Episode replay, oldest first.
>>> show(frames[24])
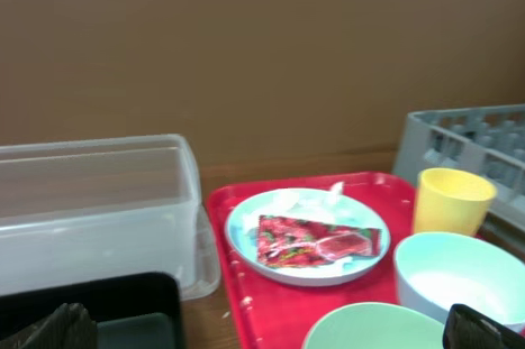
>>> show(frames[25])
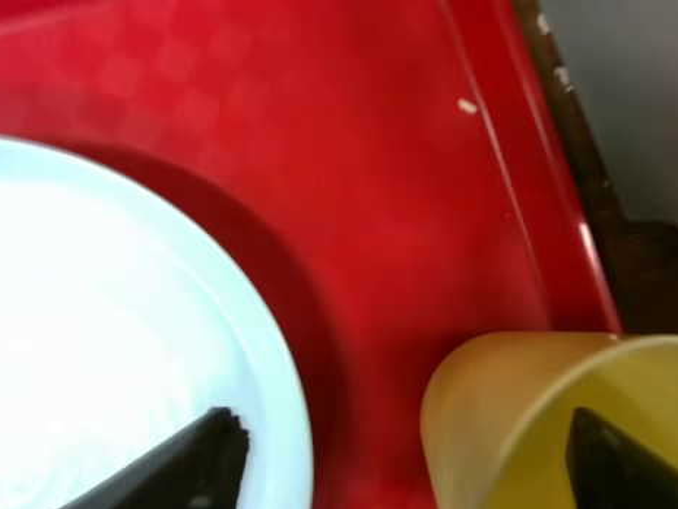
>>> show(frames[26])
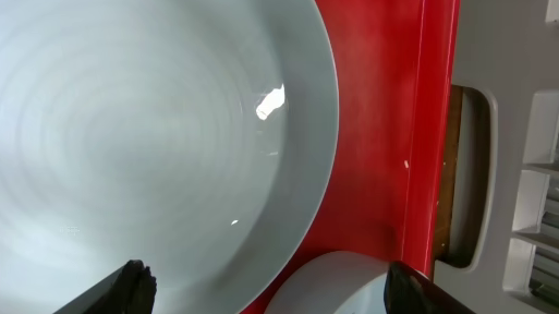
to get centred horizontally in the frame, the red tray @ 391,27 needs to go left.
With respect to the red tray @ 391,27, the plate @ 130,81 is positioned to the left in the frame.
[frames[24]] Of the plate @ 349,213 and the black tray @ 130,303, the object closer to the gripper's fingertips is the black tray.
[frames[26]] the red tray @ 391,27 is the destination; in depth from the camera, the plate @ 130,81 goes farther
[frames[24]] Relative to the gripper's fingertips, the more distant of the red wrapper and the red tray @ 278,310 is the red wrapper.
